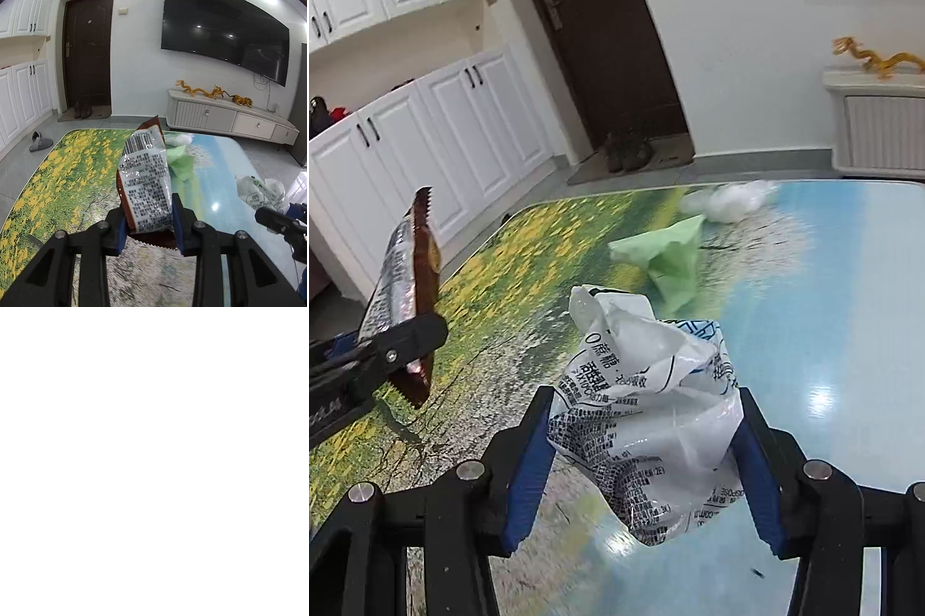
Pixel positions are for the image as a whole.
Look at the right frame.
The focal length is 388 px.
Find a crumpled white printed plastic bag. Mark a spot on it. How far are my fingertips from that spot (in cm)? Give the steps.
Where the fingertips would meet: at (645, 405), depth ≈ 12.9 cm
Crumpled white printed plastic bag: at (655, 408), depth ≈ 9.8 cm
Forward = object depth - fingertip depth = 9.8 - 12.9 = -3.1 cm
Right of the fingertips ≈ 0.2 cm
Down from the fingertips ≈ -0.8 cm
Straight-line distance = √(forward² + right² + down²) = √((-3.1)² + 0.2² + (-0.8)²) = 3.2 cm
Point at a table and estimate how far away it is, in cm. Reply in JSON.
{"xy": [869, 313], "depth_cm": 22.5}
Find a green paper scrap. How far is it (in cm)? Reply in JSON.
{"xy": [669, 257], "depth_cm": 29.0}
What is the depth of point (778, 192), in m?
0.373
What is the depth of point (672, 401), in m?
0.098
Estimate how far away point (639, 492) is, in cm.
9.6
